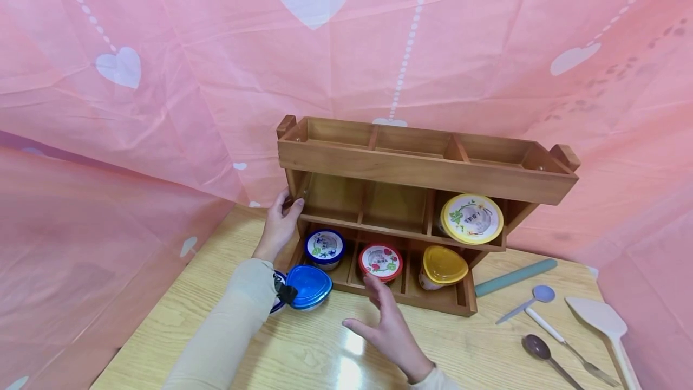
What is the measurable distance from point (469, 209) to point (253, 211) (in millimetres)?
609

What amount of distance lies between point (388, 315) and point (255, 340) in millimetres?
313

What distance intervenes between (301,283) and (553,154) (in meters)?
0.494

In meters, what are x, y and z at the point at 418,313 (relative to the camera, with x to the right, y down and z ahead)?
(0.184, 0.300, 0.587)

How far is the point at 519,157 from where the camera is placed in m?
0.437

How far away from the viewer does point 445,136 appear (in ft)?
1.434

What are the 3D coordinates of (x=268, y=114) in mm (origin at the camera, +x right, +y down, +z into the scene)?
(-127, -166, 473)

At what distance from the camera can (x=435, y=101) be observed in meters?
0.393

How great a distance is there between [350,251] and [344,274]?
0.205 ft

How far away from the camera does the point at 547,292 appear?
1.992 feet

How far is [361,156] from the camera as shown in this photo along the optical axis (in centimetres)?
36.4

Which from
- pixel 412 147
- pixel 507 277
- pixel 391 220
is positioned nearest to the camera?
pixel 412 147

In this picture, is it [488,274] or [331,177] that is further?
[488,274]

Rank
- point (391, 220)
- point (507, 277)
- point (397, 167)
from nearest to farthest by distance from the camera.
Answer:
point (397, 167)
point (391, 220)
point (507, 277)

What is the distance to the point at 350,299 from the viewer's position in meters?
0.607

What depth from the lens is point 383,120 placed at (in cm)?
44.5

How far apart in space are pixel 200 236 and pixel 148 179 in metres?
0.275

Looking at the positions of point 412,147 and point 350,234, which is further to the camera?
point 350,234

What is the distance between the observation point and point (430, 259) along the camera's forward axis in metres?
0.556

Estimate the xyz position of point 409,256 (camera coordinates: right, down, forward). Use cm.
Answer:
(17.4, 16.7, 62.5)

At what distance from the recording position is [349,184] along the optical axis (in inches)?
21.94

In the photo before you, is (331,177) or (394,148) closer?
(394,148)

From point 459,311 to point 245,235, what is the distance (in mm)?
571
